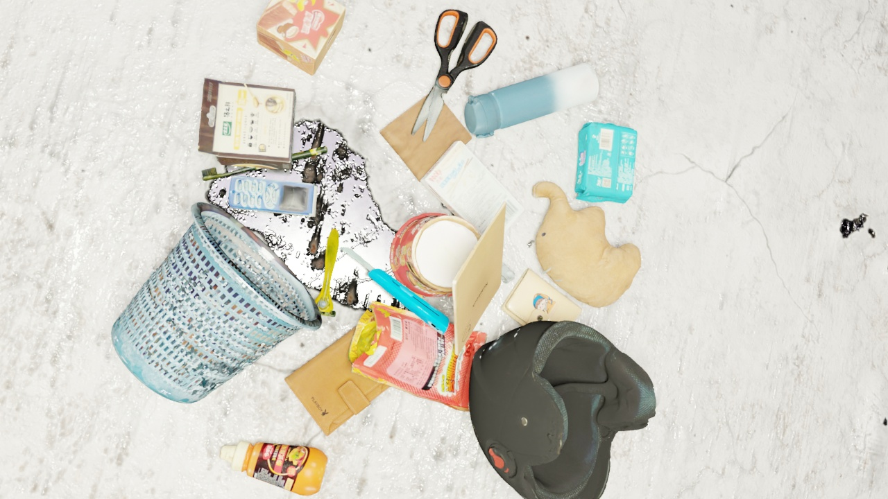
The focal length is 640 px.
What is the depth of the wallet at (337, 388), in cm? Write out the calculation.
Edge pixels: (285, 381), (355, 329)
Physical span parallel to the image plane ≈ 12.9 cm
Apparent span = √((355 - 285)² + (381 - 329)²) = 87 px
Distance from the camera = focal length × physical span / apparent span = 640 × 12.9 / 87 = 94.9 cm
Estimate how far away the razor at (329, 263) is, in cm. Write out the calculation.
Edge pixels: (331, 229), (327, 316)
Physical span parallel to the image plane ≈ 13.0 cm
Apparent span = √((331 - 327)² + (316 - 229)²) = 87 px
Distance from the camera = focal length × physical span / apparent span = 640 × 13.0 / 87 = 95.6 cm
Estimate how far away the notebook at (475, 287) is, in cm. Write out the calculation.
Edge pixels: (504, 204), (457, 354)
Physical span parallel to the image plane ≈ 22.4 cm
Apparent span = √((504 - 457)² + (354 - 204)²) = 157 px
Distance from the camera = focal length × physical span / apparent span = 640 × 22.4 / 157 = 91.3 cm
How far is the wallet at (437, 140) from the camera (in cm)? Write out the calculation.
Edge pixels: (399, 157), (454, 114)
Physical span parallel to the image plane ≈ 10.9 cm
Apparent span = √((454 - 399)² + (157 - 114)²) = 70 px
Distance from the camera = focal length × physical span / apparent span = 640 × 10.9 / 70 = 99.7 cm
